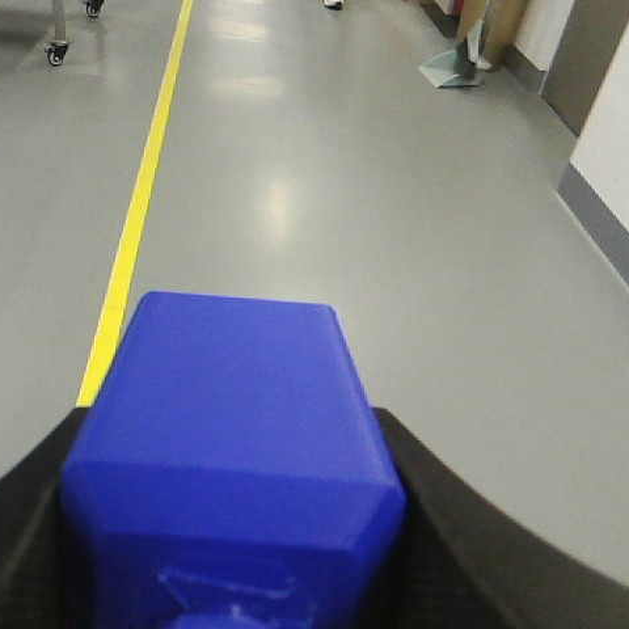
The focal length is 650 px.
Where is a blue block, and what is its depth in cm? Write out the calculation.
Pixel: (235, 497)
Endpoints: (67, 460), (391, 460)
Apparent span = 391 − 67 = 324 px
Physical span ≈ 4.6 cm
Depth = focal length × physical span ÷ apparent span = 650 × 4.6 ÷ 324 = 9.2 cm
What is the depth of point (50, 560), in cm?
8.3
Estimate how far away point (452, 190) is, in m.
2.312
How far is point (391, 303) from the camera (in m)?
1.778
